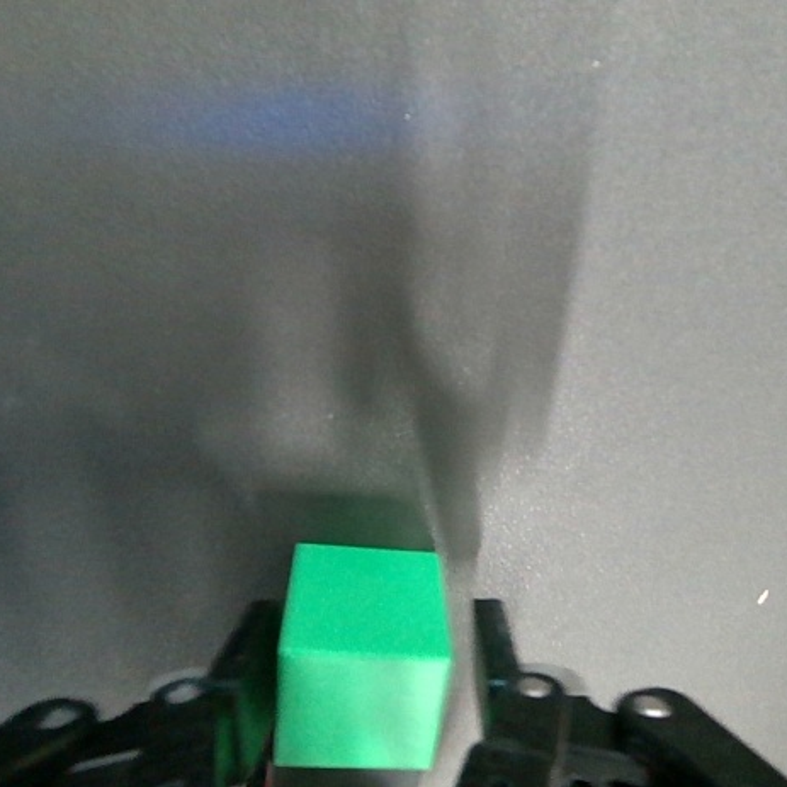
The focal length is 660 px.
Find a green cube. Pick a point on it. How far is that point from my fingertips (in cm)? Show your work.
Where the fingertips would meet: pixel (378, 664), depth ≈ 16.4 cm
Green cube: pixel (364, 645), depth ≈ 12.8 cm
Forward = object depth - fingertip depth = 12.8 - 16.4 = -3.6 cm
Right of the fingertips ≈ 0.0 cm
Down from the fingertips ≈ -1.8 cm
Distance = sqrt(forward^2 + right^2 + down^2) = sqrt((-3.6)^2 + 0.0^2 + (-1.8)^2) = 4.0 cm
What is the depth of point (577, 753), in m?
0.106
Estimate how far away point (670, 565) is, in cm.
16.9
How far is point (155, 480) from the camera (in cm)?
14.9
